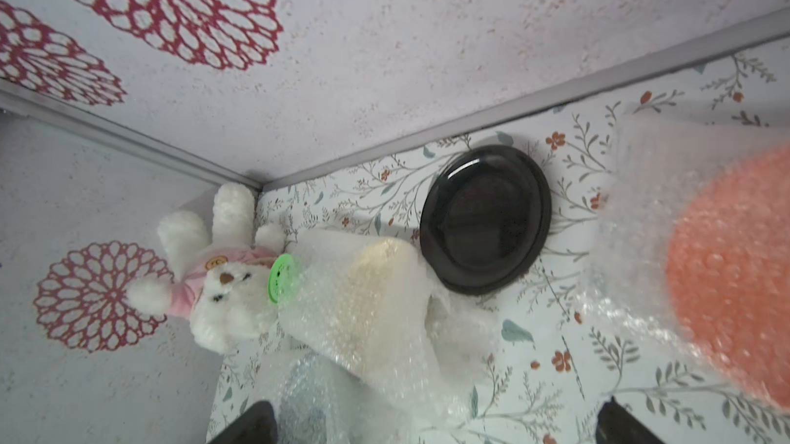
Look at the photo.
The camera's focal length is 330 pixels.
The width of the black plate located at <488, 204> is 15 cm.
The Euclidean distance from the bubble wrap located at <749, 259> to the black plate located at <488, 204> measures 21 cm.
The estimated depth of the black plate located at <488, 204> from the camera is 35 cm.
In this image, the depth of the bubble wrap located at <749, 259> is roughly 20 cm.
